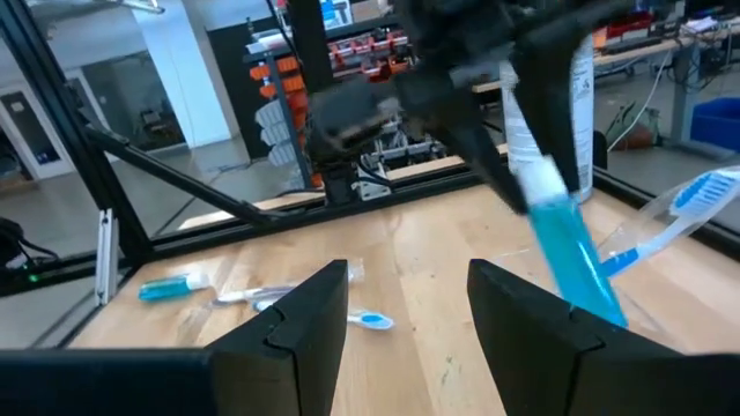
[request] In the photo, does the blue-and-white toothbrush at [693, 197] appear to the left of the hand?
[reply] no
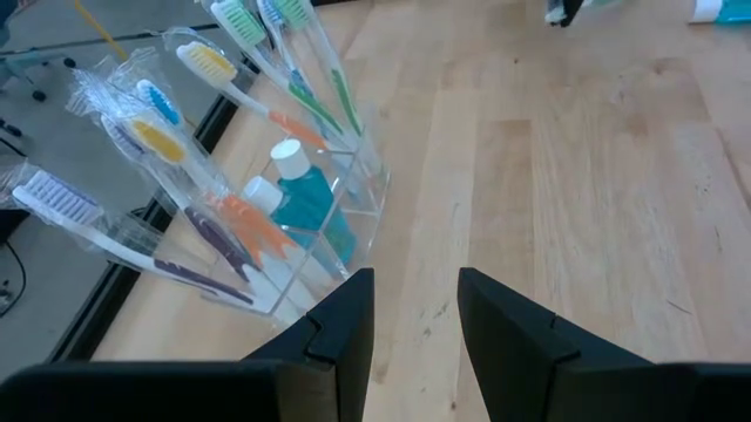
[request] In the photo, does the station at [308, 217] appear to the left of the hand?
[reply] yes
